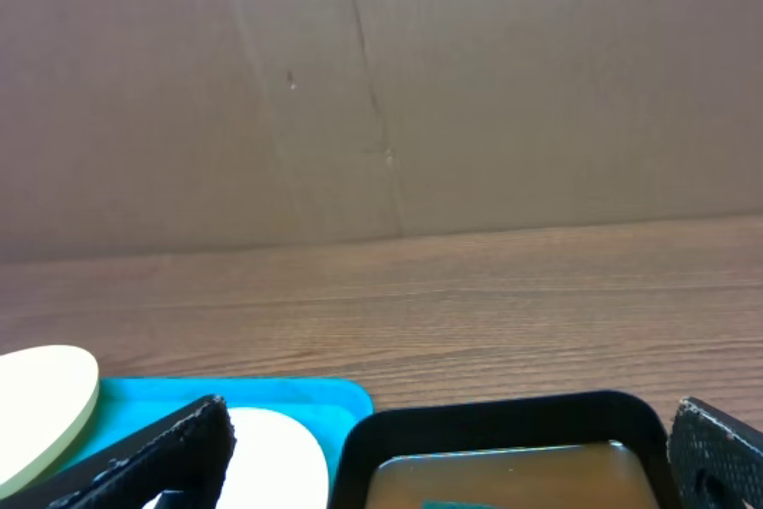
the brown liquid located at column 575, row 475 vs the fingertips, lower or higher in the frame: lower
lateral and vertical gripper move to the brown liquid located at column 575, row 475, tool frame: right 3.0in and down 6.7in
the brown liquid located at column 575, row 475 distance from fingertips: 8.8in
